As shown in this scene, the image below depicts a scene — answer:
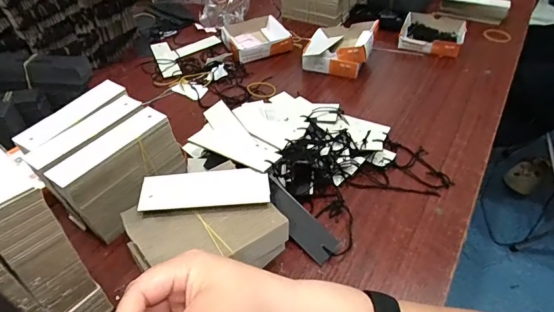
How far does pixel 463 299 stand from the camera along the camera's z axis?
1.189 meters

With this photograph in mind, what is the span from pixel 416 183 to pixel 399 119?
0.133 m

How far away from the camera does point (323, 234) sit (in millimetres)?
419

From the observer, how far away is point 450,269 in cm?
40.2

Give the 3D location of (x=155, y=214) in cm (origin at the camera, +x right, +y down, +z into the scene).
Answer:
(-11.9, 5.8, 37.5)

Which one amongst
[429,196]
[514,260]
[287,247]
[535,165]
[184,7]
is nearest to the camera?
[287,247]

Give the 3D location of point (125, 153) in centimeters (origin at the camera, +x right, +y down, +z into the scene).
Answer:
(-15.6, -0.3, 39.4)

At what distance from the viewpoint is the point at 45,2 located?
1.884 feet

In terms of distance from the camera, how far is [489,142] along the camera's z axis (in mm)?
553

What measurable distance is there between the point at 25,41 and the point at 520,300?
1421 millimetres

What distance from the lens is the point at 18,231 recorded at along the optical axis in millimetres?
214

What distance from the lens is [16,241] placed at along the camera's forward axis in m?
0.215

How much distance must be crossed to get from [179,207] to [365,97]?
40.5 cm

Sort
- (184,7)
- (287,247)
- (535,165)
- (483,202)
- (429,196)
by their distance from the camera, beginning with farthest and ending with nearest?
(535,165), (483,202), (184,7), (429,196), (287,247)

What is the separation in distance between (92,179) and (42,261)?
14.7 cm

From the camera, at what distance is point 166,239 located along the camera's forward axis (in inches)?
14.03

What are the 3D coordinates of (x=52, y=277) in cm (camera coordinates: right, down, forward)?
(-14.4, 7.8, 24.5)

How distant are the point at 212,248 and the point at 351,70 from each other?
0.441 metres

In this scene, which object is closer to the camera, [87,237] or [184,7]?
[87,237]

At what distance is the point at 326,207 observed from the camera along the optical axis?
1.524 ft

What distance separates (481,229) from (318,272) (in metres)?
1.078

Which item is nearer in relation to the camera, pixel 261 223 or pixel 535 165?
pixel 261 223

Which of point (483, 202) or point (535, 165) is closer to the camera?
point (483, 202)
